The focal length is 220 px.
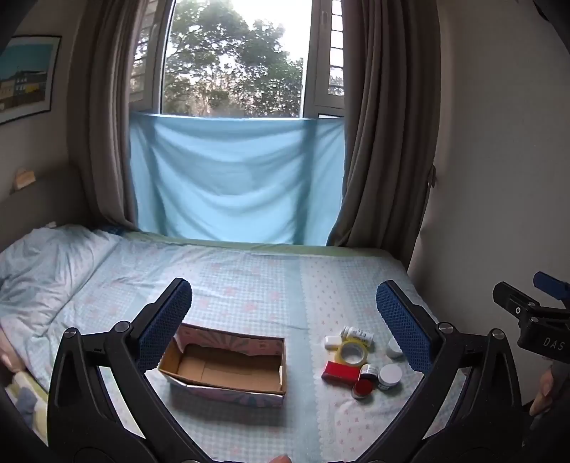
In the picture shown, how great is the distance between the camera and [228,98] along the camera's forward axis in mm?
1025

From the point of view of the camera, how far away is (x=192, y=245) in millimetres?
946

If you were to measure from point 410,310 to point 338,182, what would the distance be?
1.248 m

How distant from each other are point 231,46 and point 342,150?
0.854 meters

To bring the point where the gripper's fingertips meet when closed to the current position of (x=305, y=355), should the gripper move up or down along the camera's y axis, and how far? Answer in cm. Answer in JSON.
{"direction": "down", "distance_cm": 35.0}

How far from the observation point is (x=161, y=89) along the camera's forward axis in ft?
3.126

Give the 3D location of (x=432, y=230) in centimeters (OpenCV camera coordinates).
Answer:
(79.5, 6.8, 99.1)

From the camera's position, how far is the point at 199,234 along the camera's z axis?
135.3 centimetres

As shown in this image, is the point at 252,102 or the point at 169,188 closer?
the point at 252,102

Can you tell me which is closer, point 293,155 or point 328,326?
point 328,326

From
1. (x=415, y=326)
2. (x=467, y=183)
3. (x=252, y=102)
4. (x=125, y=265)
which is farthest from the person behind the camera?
(x=252, y=102)

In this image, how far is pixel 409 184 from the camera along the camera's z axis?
3.440ft

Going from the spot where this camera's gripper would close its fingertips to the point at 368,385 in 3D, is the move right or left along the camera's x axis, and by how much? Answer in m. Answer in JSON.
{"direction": "right", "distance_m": 0.211}

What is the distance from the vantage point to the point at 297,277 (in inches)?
31.02

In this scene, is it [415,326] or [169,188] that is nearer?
[415,326]

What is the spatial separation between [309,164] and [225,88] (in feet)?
2.065

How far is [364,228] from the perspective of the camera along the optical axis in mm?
1123

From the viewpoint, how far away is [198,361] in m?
0.466

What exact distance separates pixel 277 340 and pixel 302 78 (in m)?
1.162

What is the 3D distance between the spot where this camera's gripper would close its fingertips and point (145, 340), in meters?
0.088

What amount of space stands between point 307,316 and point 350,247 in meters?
0.575

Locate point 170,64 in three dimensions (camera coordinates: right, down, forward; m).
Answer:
(-0.646, -0.867, 0.885)

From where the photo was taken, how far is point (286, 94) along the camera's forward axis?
1.034 meters

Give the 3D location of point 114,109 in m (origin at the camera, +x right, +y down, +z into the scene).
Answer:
(-0.889, -0.563, 0.776)

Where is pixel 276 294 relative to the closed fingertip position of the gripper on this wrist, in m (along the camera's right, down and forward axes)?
(-0.030, 0.226, 0.591)

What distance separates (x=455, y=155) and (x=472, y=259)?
1.566 ft

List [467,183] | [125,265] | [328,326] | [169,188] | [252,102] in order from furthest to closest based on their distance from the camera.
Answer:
[169,188] > [252,102] > [125,265] > [467,183] > [328,326]
